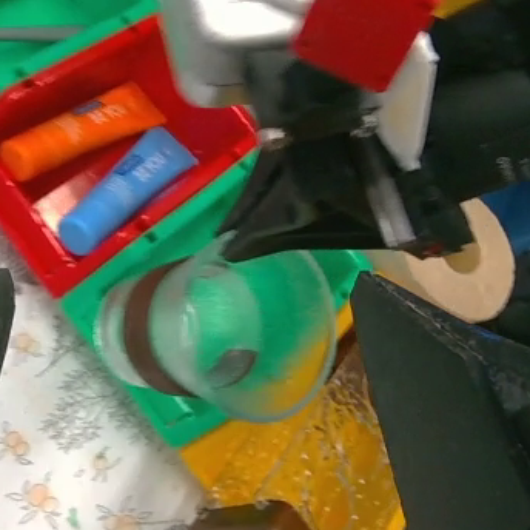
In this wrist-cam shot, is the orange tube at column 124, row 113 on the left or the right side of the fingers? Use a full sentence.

To bring the tool in line with the orange tube at column 124, row 113, nudge it left.

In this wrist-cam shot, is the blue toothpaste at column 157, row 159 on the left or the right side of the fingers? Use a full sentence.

To bring the tool in line with the blue toothpaste at column 157, row 159, nudge it left.

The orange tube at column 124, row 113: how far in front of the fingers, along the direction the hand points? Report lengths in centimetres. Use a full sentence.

The approach depth from the fingertips to the orange tube at column 124, row 113 is about 26.5 cm.

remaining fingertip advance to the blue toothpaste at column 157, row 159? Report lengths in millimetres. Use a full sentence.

Depth-wise, along the approach, the blue toothpaste at column 157, row 159 lies in front of the fingers by 237 mm.

